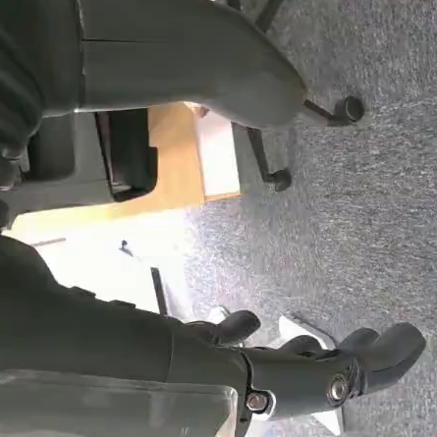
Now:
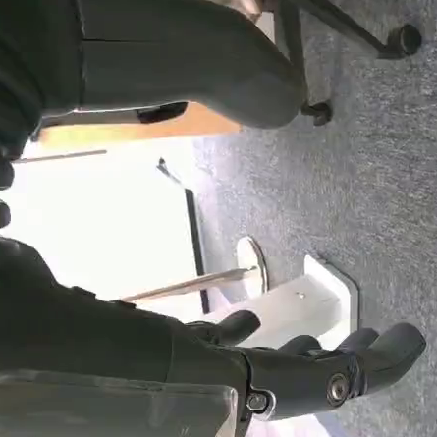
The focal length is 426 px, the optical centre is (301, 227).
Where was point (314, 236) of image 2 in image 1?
[286, 297]
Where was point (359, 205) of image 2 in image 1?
[327, 261]
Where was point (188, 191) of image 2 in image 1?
[153, 270]
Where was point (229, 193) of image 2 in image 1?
[196, 266]
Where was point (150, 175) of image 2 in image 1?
[113, 257]
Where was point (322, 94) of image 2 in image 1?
[280, 163]
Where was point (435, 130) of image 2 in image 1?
[386, 184]
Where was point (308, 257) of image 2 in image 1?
[283, 319]
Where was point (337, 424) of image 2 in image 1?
out of view
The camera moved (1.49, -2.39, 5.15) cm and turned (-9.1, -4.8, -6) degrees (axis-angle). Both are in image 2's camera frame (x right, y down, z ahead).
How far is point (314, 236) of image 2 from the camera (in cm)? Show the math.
Same point in image 1: (286, 297)
Lens distortion: small
Without the rotation = (286, 297) rotated by (9.1, 4.8, 6) degrees = (318, 229)
Disparity in y = 229 - 236 = -7 px, too small to triangulate
Estimated depth ≈ 141.3 cm
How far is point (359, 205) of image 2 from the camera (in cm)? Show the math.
Same point in image 1: (327, 261)
Lens distortion: small
Without the rotation = (327, 261) rotated by (9.1, 4.8, 6) degrees = (363, 198)
Disparity in y = 198 - 205 = -7 px, too small to triangulate
Estimated depth ≈ 114.9 cm
